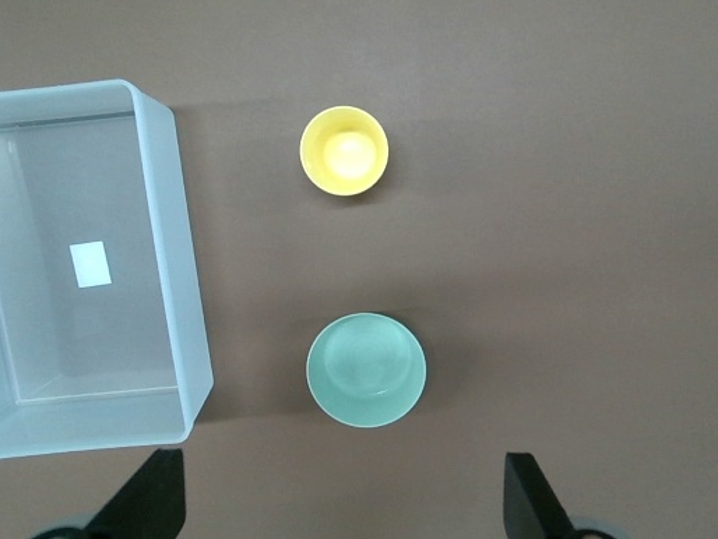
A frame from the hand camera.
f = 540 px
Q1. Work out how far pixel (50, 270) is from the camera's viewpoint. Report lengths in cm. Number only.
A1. 58.2

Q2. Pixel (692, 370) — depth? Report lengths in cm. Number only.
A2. 57.0

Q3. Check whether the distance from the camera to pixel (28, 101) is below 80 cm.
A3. Yes.

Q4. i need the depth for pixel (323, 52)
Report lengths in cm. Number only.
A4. 53.1

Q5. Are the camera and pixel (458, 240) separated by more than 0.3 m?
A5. Yes.

